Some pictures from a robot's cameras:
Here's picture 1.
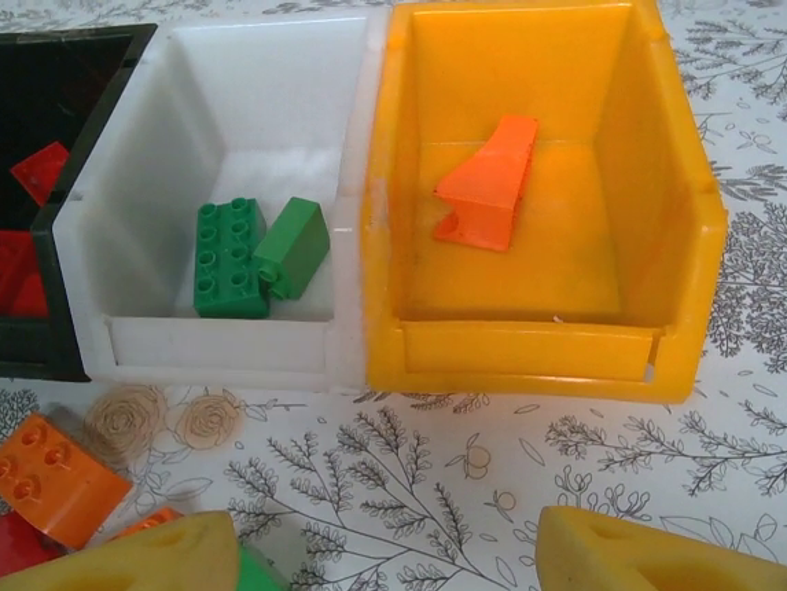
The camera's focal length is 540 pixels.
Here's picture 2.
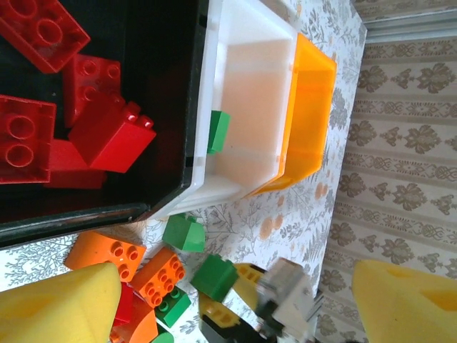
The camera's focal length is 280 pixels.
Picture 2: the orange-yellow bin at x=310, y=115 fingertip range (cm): 32.1
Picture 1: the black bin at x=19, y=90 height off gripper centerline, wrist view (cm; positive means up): +6.7
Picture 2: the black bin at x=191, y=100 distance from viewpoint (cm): 17.8
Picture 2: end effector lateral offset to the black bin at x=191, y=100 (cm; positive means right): -2.7
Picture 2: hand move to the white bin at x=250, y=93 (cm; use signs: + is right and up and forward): +1.7, +1.8, +22.8
